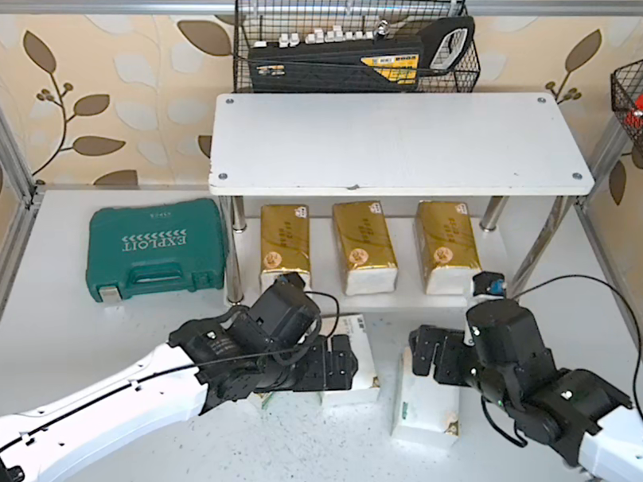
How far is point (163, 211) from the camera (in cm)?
111.9
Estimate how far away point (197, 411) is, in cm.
53.5
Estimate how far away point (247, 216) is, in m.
1.069
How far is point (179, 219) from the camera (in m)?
1.116
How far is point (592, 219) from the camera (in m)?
1.241
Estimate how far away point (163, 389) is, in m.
0.520
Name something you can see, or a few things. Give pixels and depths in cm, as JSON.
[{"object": "green plastic tool case", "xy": [137, 250], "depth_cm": 106.6}]
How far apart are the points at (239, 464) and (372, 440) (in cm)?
20.5
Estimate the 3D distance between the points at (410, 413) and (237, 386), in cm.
39.7
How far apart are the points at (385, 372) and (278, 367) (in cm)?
38.9
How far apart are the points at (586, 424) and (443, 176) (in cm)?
34.5
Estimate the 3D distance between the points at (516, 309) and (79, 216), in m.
0.871
